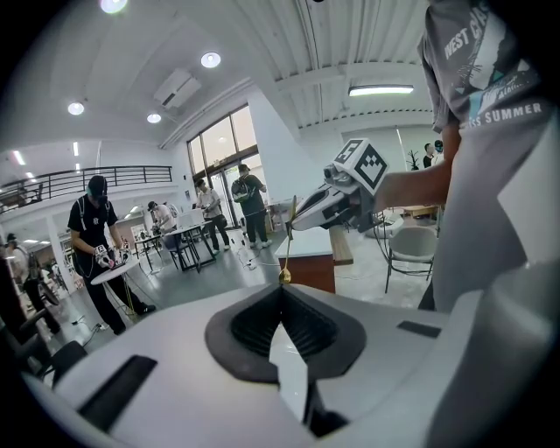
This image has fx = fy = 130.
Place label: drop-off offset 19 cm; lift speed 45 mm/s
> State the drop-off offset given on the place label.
The drop-off offset is 19 cm.
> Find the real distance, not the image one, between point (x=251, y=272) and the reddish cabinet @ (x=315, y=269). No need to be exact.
4 feet.
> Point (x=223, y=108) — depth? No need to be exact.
12 feet.
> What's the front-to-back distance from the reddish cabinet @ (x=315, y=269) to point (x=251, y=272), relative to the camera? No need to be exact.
3 feet.
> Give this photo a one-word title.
Workshop
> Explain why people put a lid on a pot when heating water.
A lid keeps the heat in, so the water boils faster.
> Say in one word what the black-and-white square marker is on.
Gripper
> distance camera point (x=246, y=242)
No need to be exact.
10 feet.
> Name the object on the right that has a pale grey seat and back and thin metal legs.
It is a chair.
